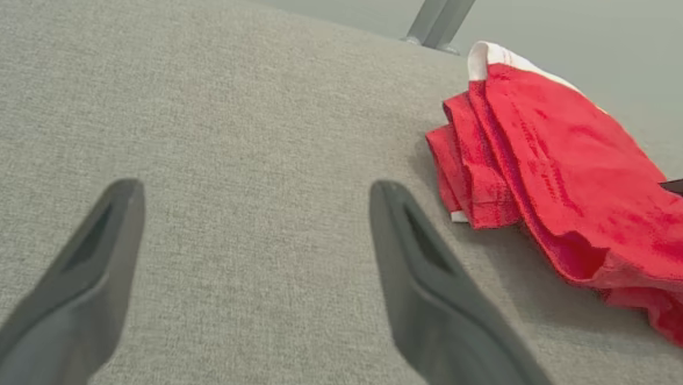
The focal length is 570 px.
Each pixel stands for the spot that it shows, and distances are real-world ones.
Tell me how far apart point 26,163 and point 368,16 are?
627 millimetres

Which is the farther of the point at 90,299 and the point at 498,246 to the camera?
the point at 498,246

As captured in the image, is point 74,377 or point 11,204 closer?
point 74,377

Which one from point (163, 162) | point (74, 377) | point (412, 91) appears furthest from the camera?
point (412, 91)

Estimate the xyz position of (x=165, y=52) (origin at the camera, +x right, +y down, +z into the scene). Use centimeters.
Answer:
(-11.1, -9.0, 34.7)

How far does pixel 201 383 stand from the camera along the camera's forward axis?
214 millimetres

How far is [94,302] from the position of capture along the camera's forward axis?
75mm

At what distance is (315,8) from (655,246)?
23.02 inches

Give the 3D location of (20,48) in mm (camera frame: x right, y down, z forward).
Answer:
(-185, -84, 300)

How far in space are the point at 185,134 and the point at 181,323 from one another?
0.377 feet

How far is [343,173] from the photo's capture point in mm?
325

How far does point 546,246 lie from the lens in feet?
0.96

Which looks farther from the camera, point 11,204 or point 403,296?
point 11,204

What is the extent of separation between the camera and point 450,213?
1.087 feet

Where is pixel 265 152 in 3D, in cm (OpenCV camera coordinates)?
(-4.1, -2.2, 31.3)

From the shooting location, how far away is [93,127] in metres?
0.28

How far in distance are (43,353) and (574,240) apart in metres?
0.27

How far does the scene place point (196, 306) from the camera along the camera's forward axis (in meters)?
0.23

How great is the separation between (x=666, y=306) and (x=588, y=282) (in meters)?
0.07

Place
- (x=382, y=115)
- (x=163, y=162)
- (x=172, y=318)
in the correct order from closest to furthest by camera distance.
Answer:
(x=172, y=318) < (x=163, y=162) < (x=382, y=115)

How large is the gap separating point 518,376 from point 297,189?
23.4 cm

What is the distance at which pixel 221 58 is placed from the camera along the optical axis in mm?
365

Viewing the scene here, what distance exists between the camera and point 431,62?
0.50m
